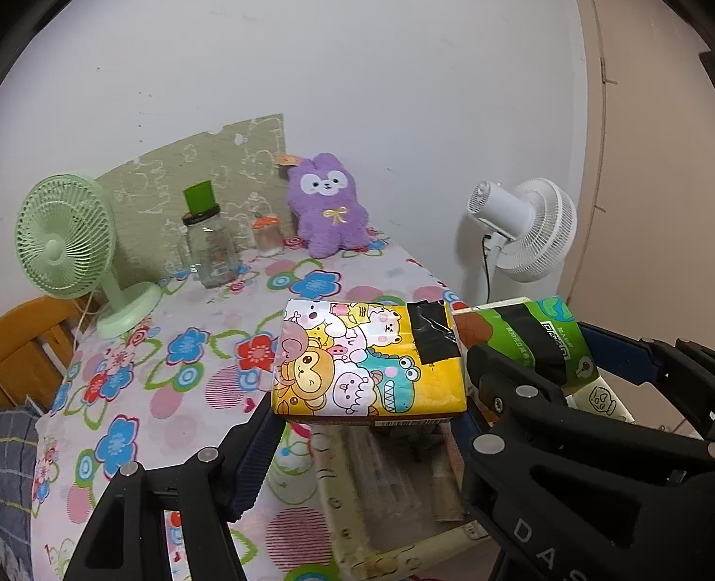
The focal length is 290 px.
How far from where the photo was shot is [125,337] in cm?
39.6

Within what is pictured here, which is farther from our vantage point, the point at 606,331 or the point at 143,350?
the point at 143,350

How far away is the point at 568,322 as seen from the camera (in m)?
0.117

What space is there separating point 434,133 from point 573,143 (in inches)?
24.07

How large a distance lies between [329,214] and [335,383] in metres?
0.450

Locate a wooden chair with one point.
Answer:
(15,345)

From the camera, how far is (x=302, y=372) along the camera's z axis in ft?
0.343

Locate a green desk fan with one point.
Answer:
(66,240)

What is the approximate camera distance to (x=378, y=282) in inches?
17.58

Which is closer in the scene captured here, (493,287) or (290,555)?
(290,555)

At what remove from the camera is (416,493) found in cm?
16.9

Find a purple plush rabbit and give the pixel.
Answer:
(328, 211)

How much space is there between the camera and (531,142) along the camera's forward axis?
0.724 meters

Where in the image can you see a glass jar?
[210,247]

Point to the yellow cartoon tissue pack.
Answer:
(367, 359)

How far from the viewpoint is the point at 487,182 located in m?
0.604

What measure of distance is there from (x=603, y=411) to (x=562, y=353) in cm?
9.6

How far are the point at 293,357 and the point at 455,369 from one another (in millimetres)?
62

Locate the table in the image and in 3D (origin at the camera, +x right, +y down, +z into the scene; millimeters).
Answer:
(183,339), at (-259, 67, 375)

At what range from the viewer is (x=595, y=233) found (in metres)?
0.827

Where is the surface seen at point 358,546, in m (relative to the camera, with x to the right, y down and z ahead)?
(0.000, 0.112, 0.092)

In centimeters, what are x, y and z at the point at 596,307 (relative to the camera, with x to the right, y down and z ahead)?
(95.3, 3.8, 88.6)

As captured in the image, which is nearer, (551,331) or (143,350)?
(551,331)
